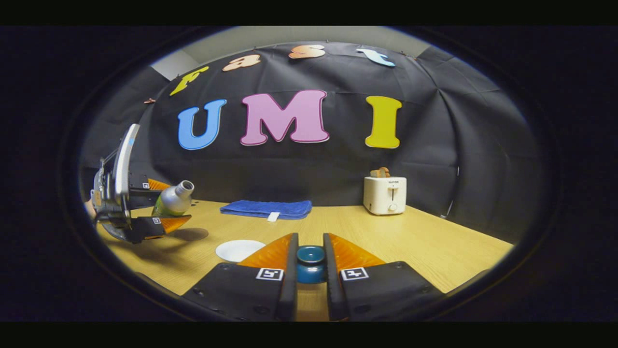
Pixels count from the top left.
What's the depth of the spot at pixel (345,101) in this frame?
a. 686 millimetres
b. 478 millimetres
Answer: b. 478 millimetres
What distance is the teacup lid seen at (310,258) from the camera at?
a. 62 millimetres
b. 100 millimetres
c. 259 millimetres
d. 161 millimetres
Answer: b. 100 millimetres
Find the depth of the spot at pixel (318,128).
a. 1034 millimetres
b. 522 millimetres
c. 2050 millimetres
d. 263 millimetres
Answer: b. 522 millimetres
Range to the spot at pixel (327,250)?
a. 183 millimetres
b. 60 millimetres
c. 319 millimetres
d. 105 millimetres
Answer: d. 105 millimetres
